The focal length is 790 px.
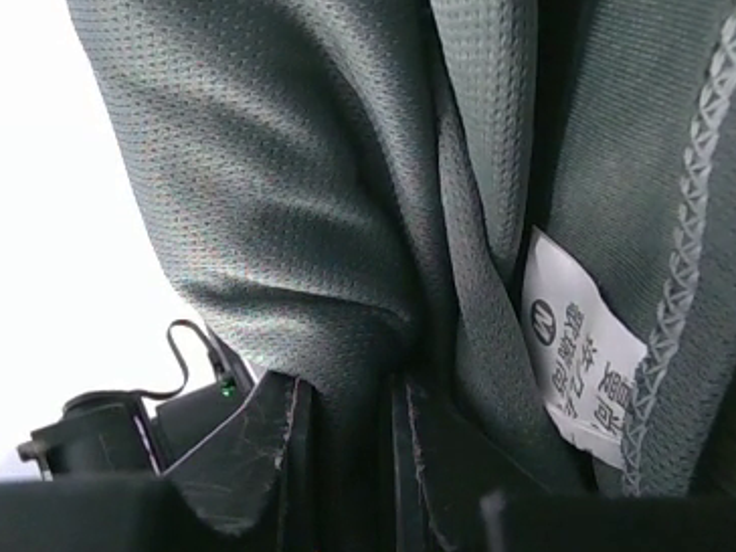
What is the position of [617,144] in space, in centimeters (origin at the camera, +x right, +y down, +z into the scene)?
(2.9, -1.5, 9.1)

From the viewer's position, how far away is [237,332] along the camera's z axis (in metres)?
0.120

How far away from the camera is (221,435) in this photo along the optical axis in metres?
0.097

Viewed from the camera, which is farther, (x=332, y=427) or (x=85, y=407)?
(x=85, y=407)

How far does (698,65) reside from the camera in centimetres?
7.5

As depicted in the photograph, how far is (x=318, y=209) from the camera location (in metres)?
0.115

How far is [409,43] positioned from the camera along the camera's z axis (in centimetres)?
10.5

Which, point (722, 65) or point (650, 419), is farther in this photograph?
point (650, 419)

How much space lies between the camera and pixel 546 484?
12.1 centimetres

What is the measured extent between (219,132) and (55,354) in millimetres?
801

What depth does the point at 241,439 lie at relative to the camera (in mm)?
95

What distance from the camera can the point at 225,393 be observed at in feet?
1.837

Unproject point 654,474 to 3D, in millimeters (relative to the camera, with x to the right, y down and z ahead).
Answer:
(36, 25, 99)

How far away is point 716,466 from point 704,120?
0.044 metres

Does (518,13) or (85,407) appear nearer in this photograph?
(518,13)

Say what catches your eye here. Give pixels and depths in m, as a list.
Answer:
- white care label (577, 342): 0.107 m

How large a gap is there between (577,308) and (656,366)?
0.051 ft

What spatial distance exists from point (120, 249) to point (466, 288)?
2.436ft
